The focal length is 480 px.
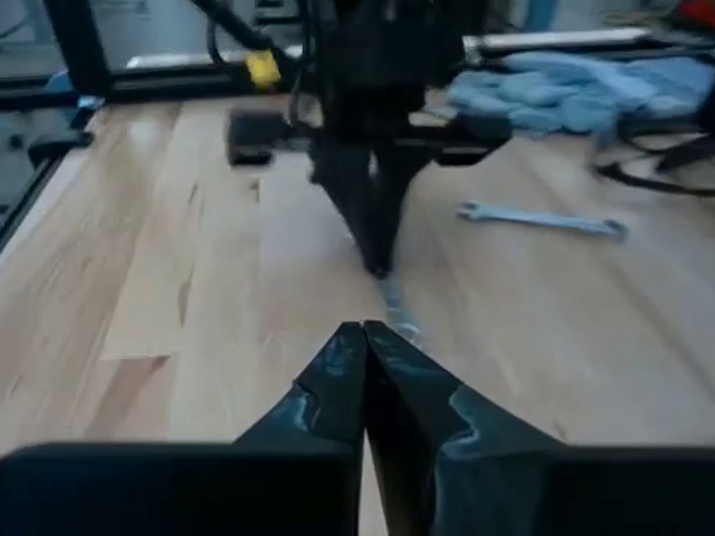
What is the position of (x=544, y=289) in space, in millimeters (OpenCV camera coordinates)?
(113, 13, 310)

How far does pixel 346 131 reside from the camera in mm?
297

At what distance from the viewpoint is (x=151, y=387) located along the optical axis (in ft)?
0.794

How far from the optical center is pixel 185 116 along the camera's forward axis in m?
0.507

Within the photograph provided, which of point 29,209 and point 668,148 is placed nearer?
point 29,209

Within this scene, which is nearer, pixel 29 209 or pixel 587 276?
pixel 587 276

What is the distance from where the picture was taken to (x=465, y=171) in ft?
1.385

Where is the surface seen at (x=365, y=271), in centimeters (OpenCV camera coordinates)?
(0.4, 0.2, 31.9)

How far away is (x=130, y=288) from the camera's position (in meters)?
0.299

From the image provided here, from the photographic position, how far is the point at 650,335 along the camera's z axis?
11.14 inches

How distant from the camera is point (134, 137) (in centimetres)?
46.7

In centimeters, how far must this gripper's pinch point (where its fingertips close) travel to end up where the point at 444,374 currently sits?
3.2

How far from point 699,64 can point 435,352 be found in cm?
53.7

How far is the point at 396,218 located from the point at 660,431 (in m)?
0.176

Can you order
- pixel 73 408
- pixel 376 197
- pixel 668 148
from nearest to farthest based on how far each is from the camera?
1. pixel 73 408
2. pixel 376 197
3. pixel 668 148

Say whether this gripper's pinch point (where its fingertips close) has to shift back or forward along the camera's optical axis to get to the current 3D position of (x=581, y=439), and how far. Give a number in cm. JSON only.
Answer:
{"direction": "forward", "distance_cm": 12.2}

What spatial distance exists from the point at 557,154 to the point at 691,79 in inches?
8.50

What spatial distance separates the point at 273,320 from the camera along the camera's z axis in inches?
11.07

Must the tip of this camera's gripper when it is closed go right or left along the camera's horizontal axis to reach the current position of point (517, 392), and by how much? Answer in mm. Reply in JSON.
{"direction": "right", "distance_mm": 79}

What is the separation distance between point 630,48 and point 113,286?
669 mm

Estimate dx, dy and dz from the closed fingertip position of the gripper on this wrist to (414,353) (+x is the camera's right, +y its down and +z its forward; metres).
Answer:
(0.010, -0.003, -0.021)

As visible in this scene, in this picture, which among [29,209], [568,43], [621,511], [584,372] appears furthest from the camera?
[568,43]

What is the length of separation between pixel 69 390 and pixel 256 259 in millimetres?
137

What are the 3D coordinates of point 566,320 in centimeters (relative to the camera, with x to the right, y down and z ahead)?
(11.8, 3.0, 29.0)

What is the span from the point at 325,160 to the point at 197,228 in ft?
0.377

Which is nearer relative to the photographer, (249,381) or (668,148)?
(249,381)

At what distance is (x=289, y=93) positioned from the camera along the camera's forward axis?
553 mm
